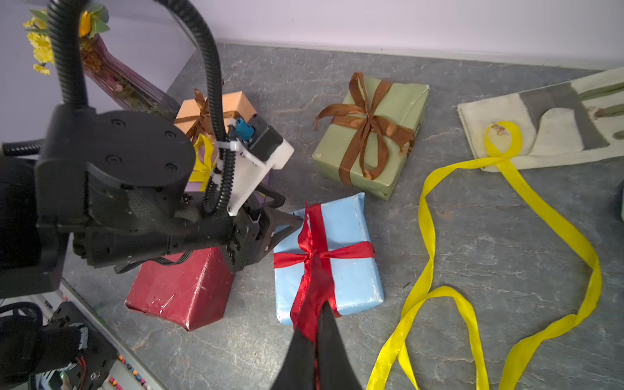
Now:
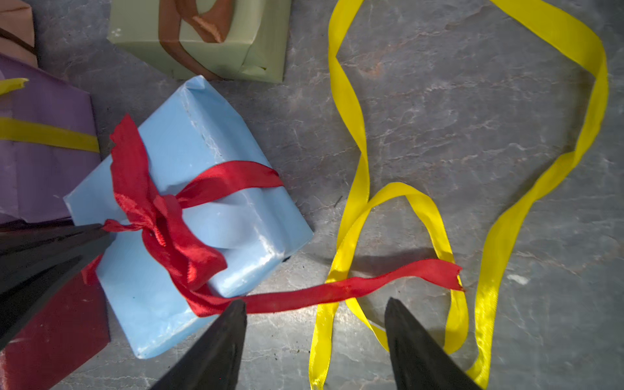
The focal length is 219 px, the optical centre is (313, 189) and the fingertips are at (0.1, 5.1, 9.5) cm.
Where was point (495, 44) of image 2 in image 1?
[527, 227]
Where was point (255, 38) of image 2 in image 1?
[390, 184]
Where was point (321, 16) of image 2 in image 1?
[419, 174]
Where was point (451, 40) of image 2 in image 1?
[499, 215]
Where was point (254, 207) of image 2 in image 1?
[373, 269]
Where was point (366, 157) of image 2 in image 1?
[432, 263]
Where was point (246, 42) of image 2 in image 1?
[385, 184]
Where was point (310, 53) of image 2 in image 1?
[408, 191]
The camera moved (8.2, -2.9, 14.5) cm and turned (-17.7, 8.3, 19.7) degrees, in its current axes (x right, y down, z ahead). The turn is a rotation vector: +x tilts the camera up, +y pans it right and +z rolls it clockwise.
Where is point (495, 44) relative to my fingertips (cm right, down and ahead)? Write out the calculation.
Match in image 1: (527, 227)
Lens distortion: small, but non-square pixels can throw off triangulation
Depth ≈ 18.6 cm
Right of the camera ≈ 15.5 cm
Down from the camera ≈ -11.5 cm
From the fingertips = (right, down, depth) − fingertips = (15.5, -11.5, 18.6) − (0.1, 5.1, 9.5) = (15.4, -16.6, 9.1) cm
If I closed now, would that point be between the fingertips? no
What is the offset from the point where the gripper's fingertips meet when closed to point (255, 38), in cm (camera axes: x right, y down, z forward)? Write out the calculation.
Match in image 1: (390, 184)
Lens distortion: small
With the camera's turn undone = (390, 184) rotated by (17.7, -8.3, -19.7) degrees = (342, 95)
Disparity in x = 342 − 255 = 87 px
Pixels from centre = 342 − 313 = 29 px
Depth = (focal length × move right − pixels from centre × move ahead) / disparity = (219 × 8.2 − 29 × 14.5) / 87 = (1795.8 − 420.5) / 87 = 1375.3 / 87 = 15.8 cm
Right of the camera ≈ -4.2 cm
Down from the camera ≈ -10.1 cm
From the fingertips = (right, down, depth) − fingertips = (-4.2, -10.1, 15.8) − (0.1, 5.1, 9.5) = (-4.3, -15.2, 6.3) cm
If I closed now, would that point be between the fingertips? no
